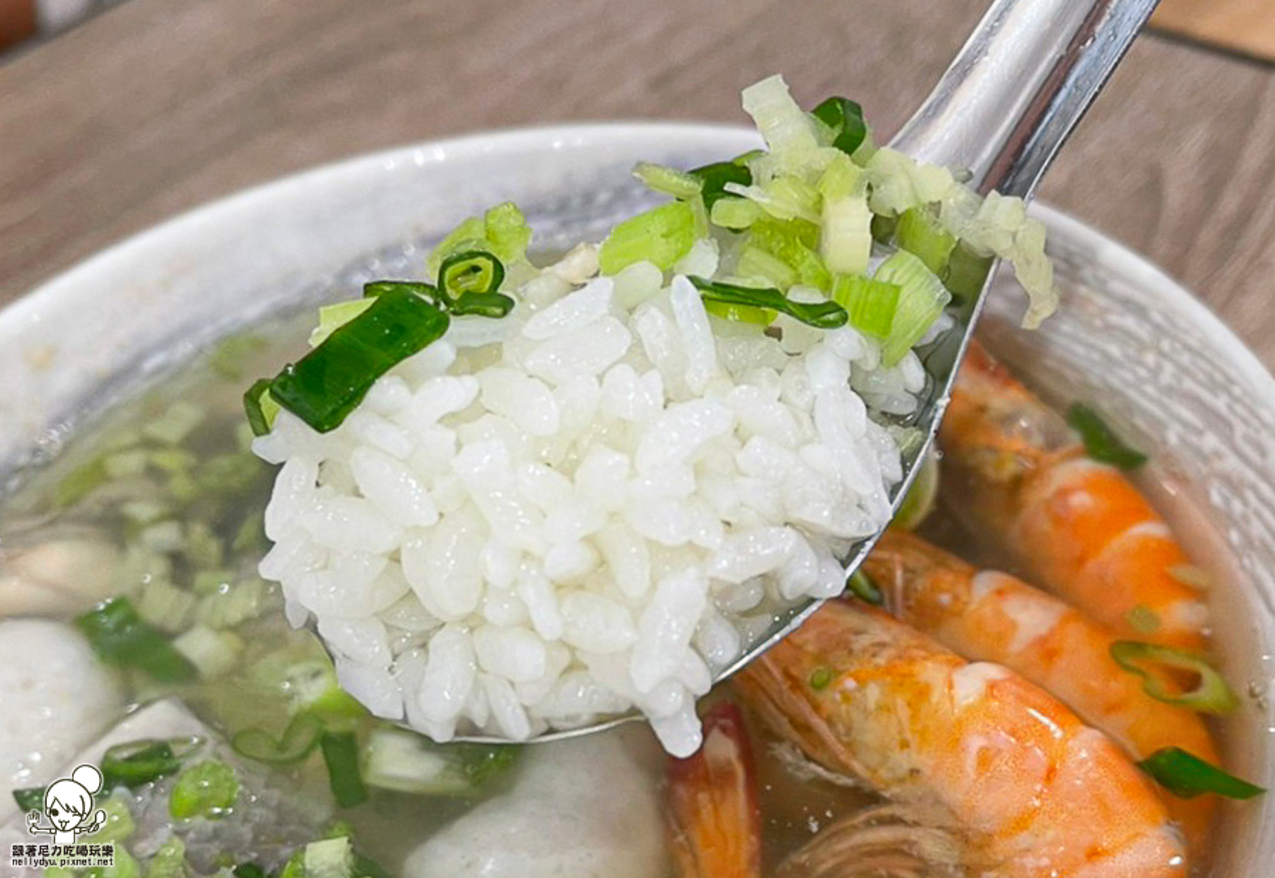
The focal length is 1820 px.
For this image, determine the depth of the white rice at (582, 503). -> 16.5 cm
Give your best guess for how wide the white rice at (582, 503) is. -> 6.1 cm
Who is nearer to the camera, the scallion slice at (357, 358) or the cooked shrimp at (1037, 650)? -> The scallion slice
